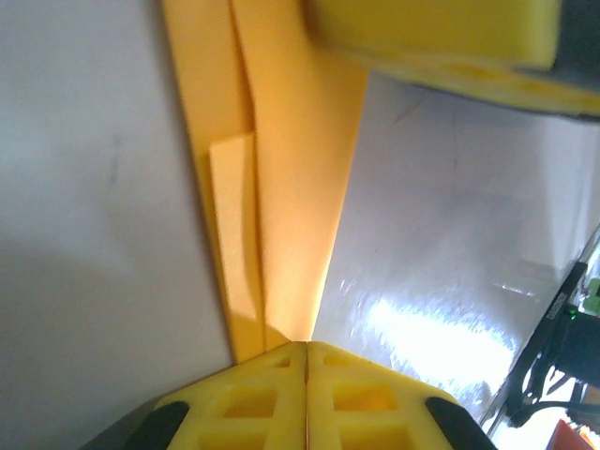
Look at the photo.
<question>Quick sanity check: is the paper plane at (291, 187) closer than 2 centimetres to the end effector tips? Answer yes or no.</question>
<answer>no</answer>
